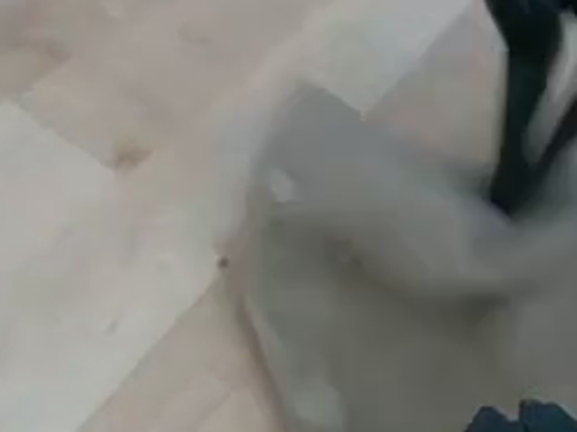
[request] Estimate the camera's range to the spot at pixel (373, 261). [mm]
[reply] 261 mm
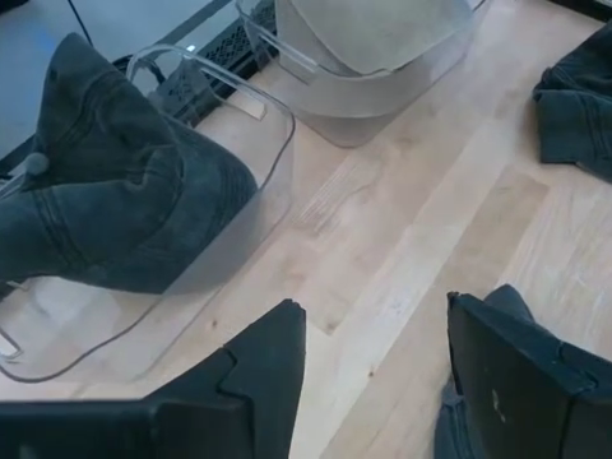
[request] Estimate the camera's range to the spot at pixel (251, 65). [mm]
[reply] 494 mm
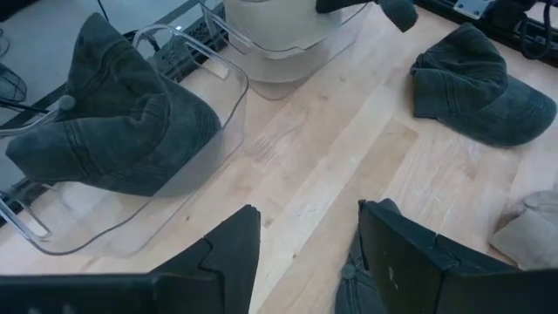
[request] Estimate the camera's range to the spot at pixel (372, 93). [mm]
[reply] 454 mm
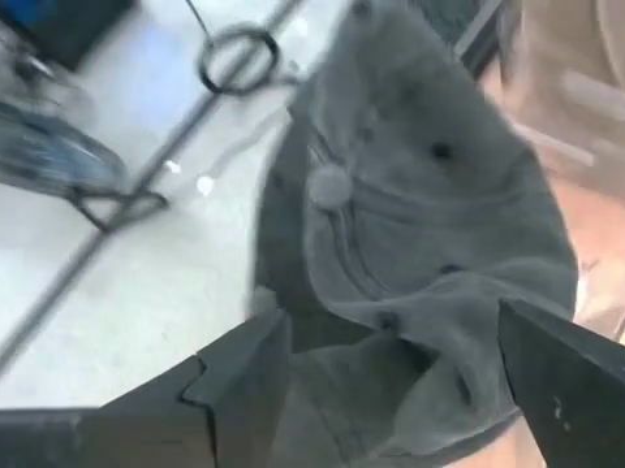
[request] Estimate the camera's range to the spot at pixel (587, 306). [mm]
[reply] 254 mm
